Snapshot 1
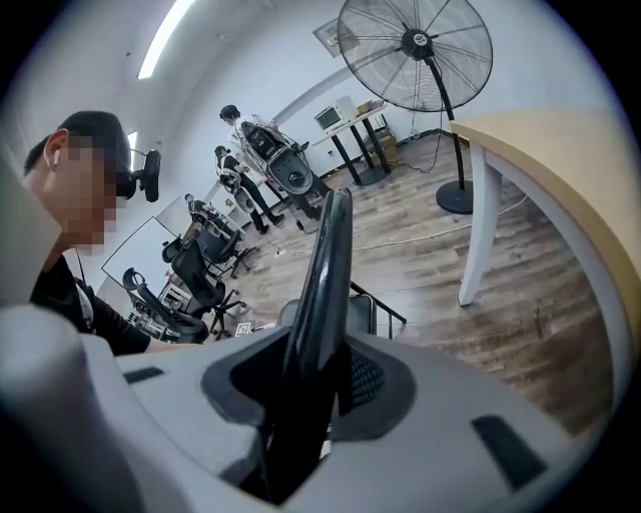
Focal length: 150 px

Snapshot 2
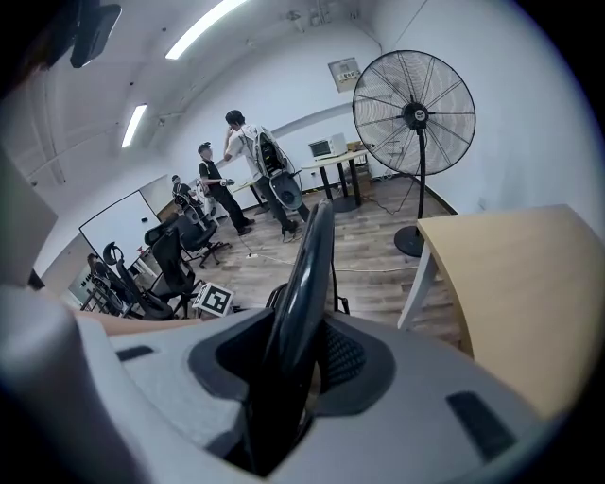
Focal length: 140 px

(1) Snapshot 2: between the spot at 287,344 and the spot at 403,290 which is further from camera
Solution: spot at 403,290
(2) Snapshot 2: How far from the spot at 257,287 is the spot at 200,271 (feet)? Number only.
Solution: 4.7
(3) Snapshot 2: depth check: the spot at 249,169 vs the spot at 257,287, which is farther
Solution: spot at 249,169
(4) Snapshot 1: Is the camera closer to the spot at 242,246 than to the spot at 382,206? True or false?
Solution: False.
